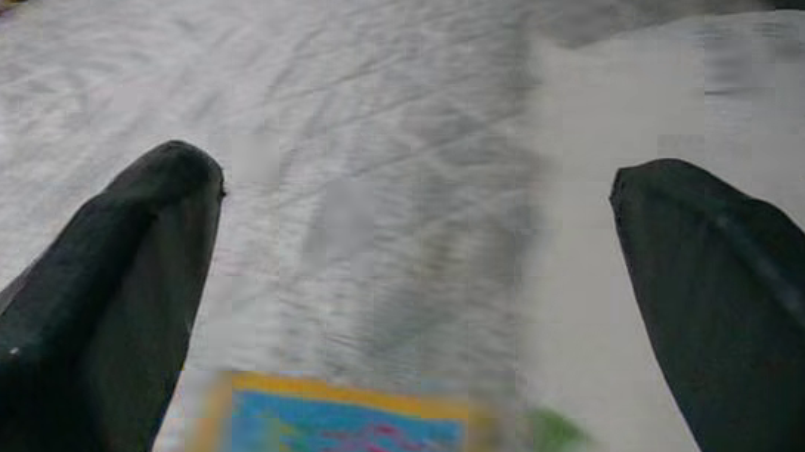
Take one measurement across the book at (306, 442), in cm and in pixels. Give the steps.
Physical span: about 20.2 cm
Edges: (191, 442), (494, 442)
Span in pixels = 494 - 191 = 303 px
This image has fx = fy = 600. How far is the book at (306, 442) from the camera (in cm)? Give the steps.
Distance = focal length * physical span / span in pixels = 600 * 20.2 / 303 = 40.0 cm
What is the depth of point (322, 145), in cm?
67.9
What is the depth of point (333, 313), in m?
0.488
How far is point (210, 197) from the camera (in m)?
0.096
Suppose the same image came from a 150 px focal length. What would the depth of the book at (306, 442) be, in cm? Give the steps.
Distance = focal length * physical span / span in pixels = 150 * 20.2 / 303 = 10.0 cm
